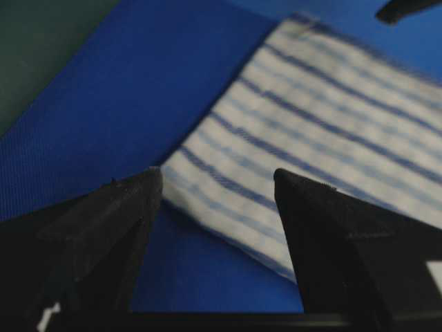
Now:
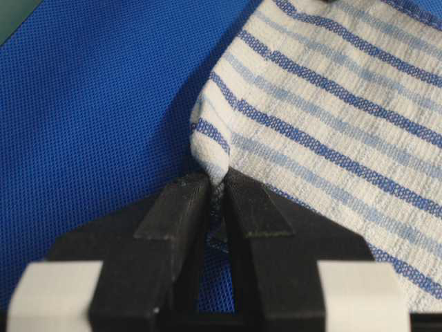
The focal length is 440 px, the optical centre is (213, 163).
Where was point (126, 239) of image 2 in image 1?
on the gripper
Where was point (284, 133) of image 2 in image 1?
[276, 155]
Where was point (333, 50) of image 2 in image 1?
[315, 90]
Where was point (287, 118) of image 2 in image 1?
[278, 143]
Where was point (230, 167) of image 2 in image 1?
moved
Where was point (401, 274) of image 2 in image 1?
hidden
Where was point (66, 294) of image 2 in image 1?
moved
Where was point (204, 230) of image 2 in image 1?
on the gripper
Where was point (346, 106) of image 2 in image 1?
[324, 134]
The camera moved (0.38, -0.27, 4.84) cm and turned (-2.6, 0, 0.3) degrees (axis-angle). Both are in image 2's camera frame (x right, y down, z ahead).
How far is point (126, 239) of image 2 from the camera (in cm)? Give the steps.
Same point in image 1: it moves with the camera, so can't triangulate
Depth: about 8.4 cm
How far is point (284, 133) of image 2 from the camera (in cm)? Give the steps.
Same point in image 1: (276, 155)
Lens distortion: small
Corrected for the turn = (276, 155) rotated by (2.6, 0, -0.3) degrees = (276, 135)
Parallax in x = 276 - 284 = -8 px, too small to triangulate
Depth: about 16.1 cm
